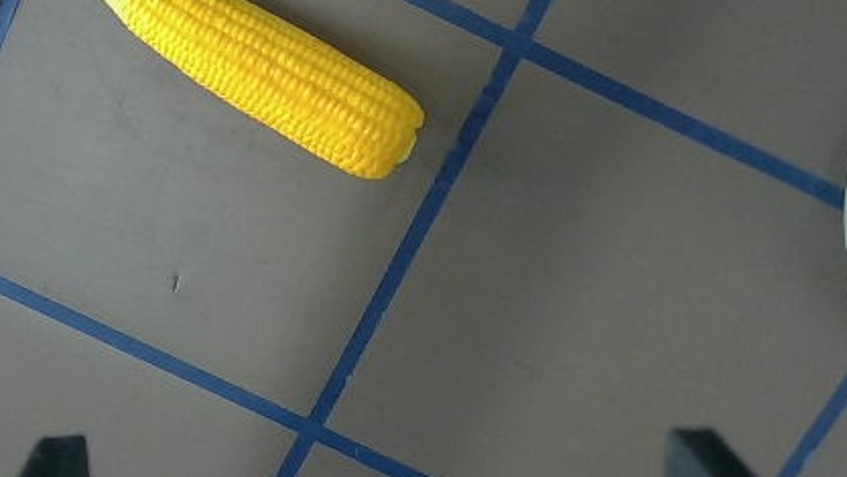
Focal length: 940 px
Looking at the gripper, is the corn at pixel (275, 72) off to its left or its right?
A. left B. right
A. left

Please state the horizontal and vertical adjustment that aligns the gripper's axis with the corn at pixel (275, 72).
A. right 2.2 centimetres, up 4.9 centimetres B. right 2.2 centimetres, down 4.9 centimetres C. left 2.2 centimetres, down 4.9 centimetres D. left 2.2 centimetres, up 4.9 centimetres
D. left 2.2 centimetres, up 4.9 centimetres

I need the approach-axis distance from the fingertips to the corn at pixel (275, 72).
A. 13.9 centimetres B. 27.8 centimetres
B. 27.8 centimetres

